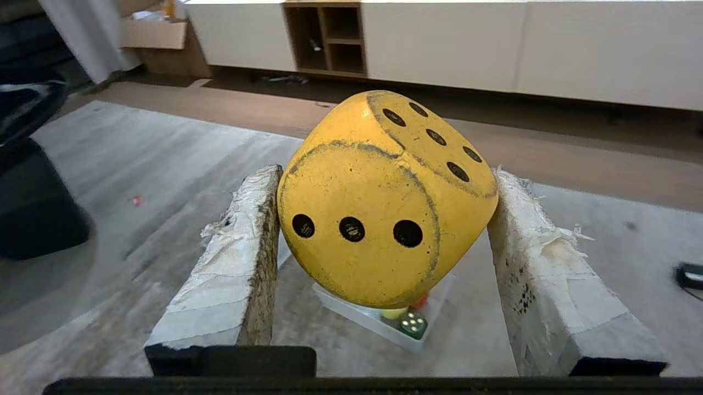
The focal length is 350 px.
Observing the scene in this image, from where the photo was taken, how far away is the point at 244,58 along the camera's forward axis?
1757mm

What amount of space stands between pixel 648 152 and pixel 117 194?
71.10 inches

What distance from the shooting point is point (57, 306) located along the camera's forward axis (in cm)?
91.3

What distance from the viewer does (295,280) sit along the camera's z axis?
888 millimetres

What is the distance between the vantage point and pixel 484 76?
4.224ft

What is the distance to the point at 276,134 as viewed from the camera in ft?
4.779

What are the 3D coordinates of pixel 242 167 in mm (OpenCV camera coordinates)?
(-405, -120, 1295)

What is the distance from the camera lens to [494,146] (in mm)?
1231

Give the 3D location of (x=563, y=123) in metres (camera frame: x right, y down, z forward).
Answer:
(0.773, -0.280, 1.285)

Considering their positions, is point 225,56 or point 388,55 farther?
point 225,56

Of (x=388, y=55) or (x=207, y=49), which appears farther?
(x=207, y=49)

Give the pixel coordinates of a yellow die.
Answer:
[384, 203]

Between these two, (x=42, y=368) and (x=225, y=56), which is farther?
(x=225, y=56)

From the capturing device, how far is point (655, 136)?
117.4 cm

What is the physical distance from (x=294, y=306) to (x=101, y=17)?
2056 millimetres

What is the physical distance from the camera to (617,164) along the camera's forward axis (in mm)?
1092

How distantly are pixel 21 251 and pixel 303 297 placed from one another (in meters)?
0.889

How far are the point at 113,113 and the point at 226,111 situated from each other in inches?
24.88
